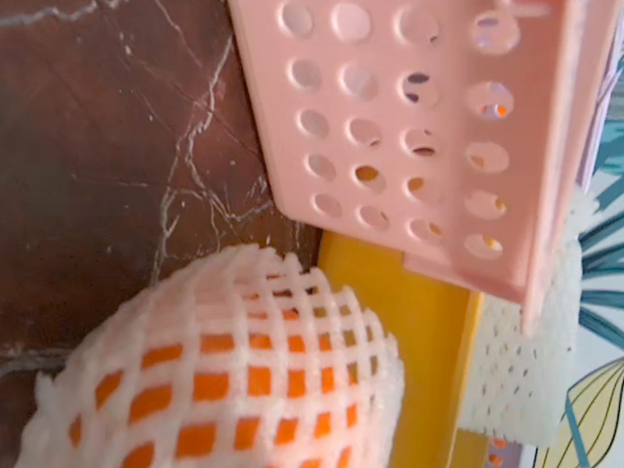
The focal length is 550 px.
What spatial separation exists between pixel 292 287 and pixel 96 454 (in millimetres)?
52

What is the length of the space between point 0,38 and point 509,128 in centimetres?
10.4

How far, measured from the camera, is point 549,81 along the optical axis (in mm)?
114

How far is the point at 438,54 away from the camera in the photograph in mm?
127

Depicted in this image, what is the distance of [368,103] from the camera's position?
145mm

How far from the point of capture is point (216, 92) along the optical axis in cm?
15.4

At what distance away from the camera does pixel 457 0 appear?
11.6cm

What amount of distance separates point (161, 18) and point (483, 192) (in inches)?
3.40

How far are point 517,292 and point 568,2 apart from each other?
8.0 cm

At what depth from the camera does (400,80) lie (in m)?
0.14

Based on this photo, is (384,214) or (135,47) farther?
(384,214)

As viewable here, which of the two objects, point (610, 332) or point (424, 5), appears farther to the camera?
point (610, 332)

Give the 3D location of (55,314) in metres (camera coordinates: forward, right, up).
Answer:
(0.114, -0.057, -0.017)

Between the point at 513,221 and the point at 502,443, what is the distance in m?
0.32

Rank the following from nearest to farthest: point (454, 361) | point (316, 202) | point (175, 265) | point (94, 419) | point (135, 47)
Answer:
point (94, 419) < point (135, 47) < point (175, 265) < point (316, 202) < point (454, 361)

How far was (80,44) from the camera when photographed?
10.5cm

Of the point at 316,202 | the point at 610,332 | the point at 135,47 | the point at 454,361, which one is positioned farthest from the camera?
the point at 610,332

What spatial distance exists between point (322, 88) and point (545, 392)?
21.5 cm

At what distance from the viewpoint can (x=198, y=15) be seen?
139mm

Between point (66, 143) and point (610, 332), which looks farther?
point (610, 332)

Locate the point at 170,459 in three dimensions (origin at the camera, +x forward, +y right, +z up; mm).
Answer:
(89, -24, -35)

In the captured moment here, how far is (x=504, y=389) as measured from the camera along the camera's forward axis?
30.3 cm

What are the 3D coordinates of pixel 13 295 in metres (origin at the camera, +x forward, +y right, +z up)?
(0.102, -0.061, -0.012)
